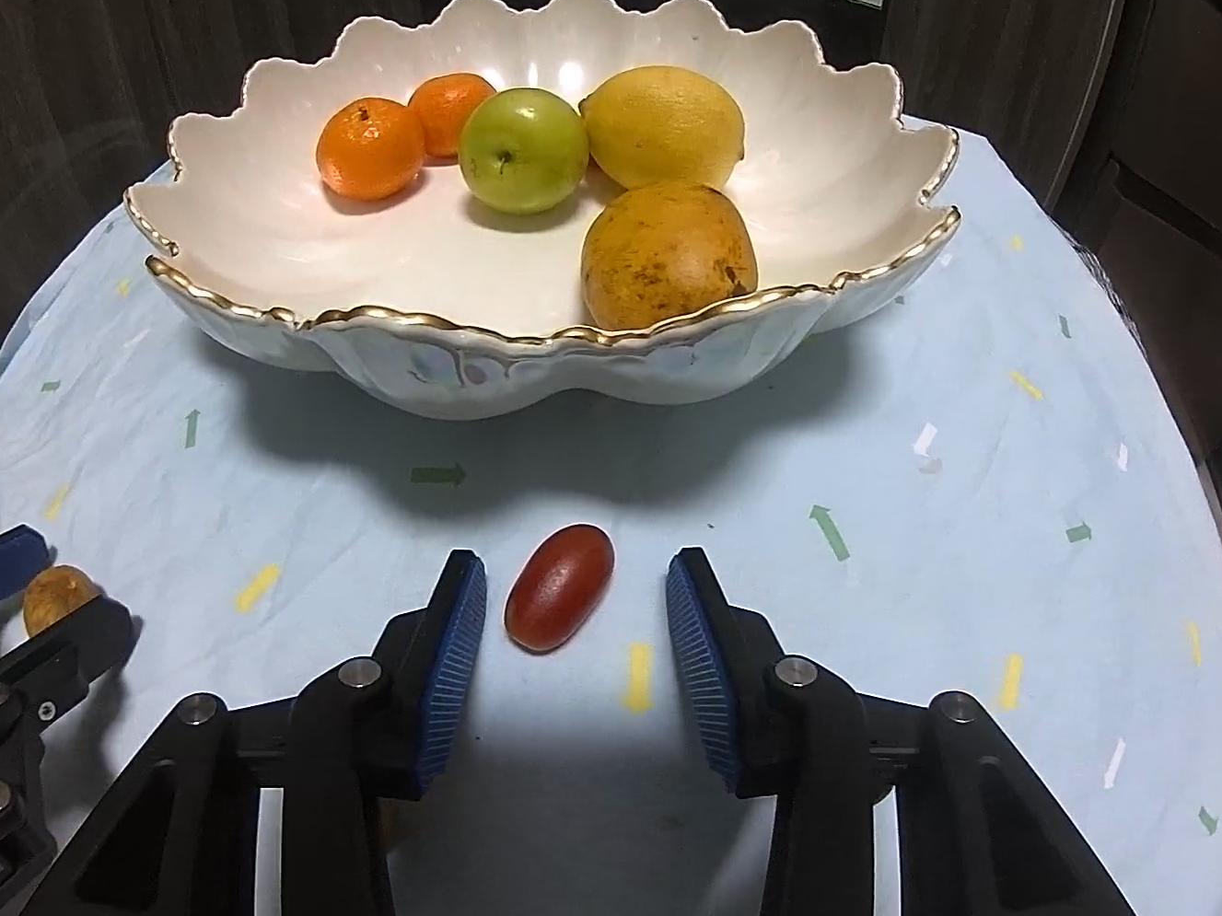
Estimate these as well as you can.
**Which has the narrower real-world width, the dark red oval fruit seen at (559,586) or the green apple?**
The dark red oval fruit

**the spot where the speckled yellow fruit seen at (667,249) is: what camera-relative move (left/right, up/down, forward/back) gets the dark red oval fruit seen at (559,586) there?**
2.5 cm to the right, 7.4 cm up, 1.7 cm forward

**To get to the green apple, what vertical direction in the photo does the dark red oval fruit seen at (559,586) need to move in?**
Up

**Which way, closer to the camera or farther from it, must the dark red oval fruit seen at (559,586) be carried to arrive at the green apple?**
Farther

